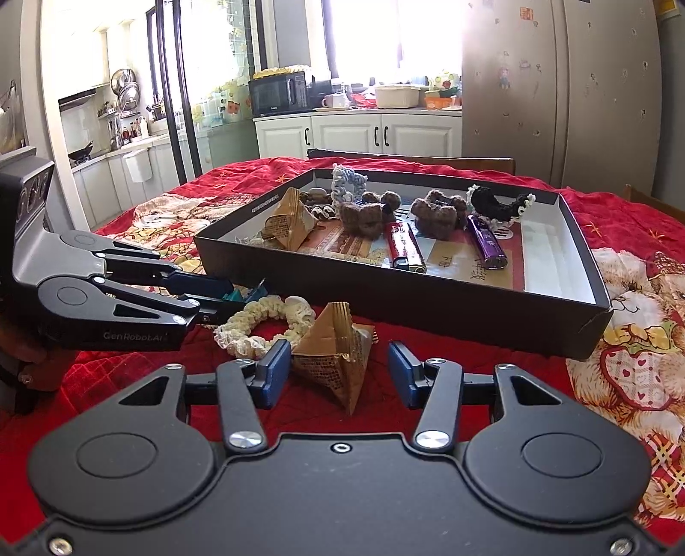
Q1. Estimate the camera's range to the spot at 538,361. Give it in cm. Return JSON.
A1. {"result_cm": 15.9}

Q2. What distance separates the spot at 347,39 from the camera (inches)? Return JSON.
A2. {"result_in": 71.8}

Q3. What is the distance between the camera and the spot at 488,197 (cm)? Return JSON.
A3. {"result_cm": 29.3}

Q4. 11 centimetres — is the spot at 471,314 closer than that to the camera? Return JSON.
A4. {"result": false}

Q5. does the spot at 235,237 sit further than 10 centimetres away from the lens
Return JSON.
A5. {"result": true}

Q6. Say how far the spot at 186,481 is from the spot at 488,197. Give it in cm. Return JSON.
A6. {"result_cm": 32.6}

